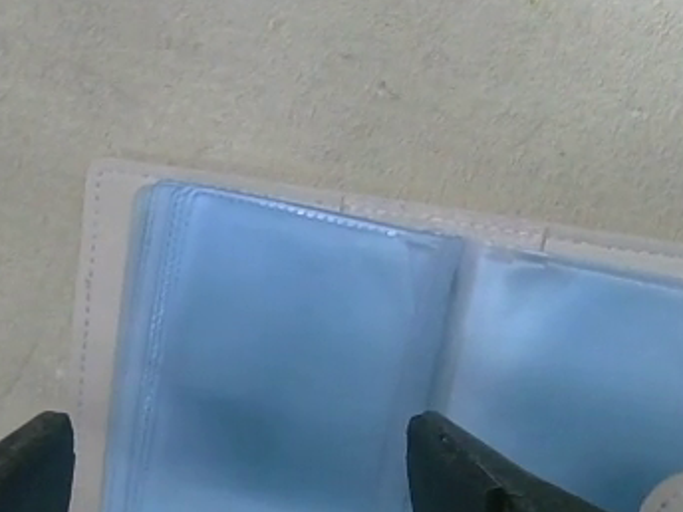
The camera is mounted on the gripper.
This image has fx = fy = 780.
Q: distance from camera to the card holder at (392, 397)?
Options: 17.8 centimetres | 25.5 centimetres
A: 17.8 centimetres
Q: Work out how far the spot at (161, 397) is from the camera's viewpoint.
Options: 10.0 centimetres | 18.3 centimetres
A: 18.3 centimetres
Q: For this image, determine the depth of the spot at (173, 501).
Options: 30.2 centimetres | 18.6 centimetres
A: 18.6 centimetres
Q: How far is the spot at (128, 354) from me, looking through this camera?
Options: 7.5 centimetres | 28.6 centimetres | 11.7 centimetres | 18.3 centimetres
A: 18.3 centimetres
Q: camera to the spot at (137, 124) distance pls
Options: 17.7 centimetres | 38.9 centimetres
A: 17.7 centimetres
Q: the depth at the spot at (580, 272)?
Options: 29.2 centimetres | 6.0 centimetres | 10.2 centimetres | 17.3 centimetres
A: 17.3 centimetres
